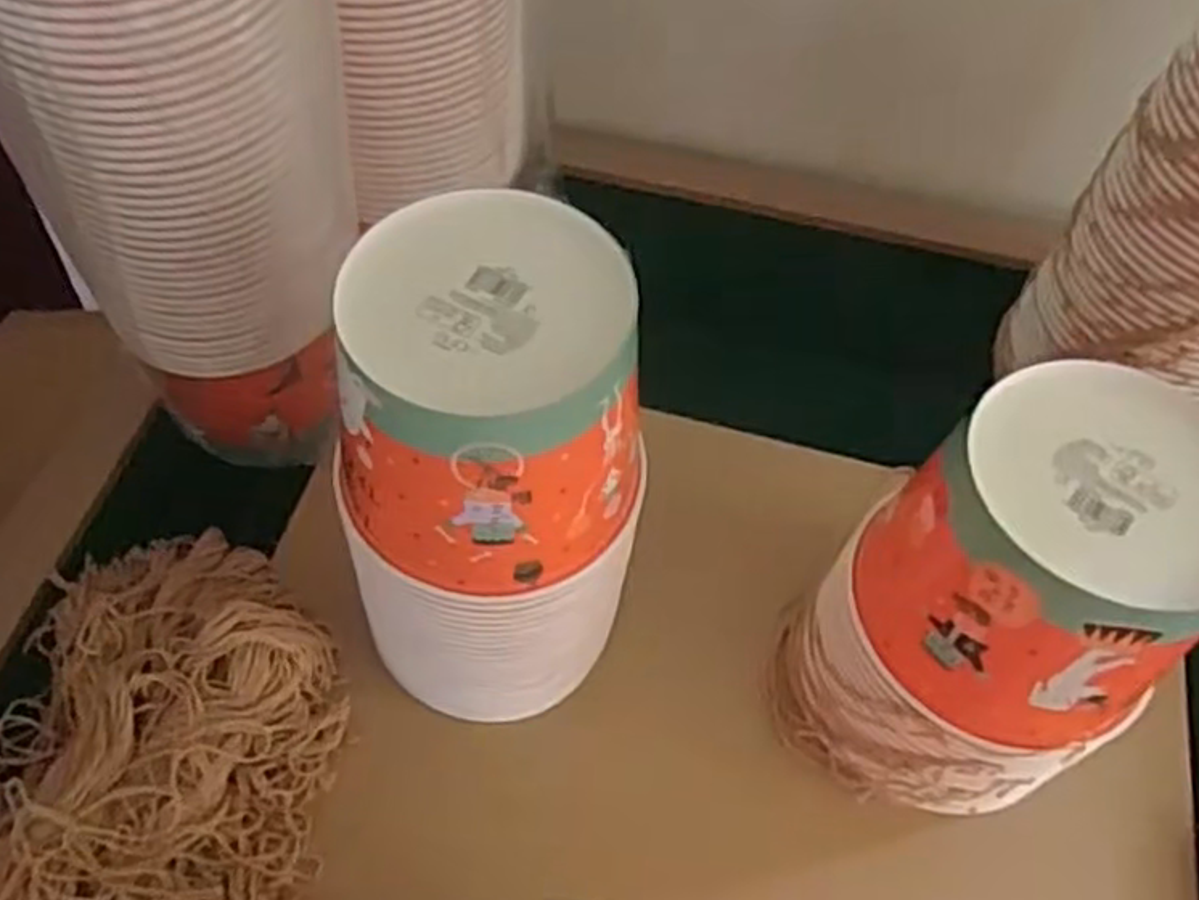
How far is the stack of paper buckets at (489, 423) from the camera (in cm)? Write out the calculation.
Edge pixels: (486, 188), (496, 724)
Physical span ~ 28.3 cm
Span in the image = sqrt((496 - 486)**2 + (724 - 188)**2) = 536 px
Focal length ~ 1030 px
Depth = focal length * physical span / span in the image = 1030 * 28.3 / 536 = 54.4 cm
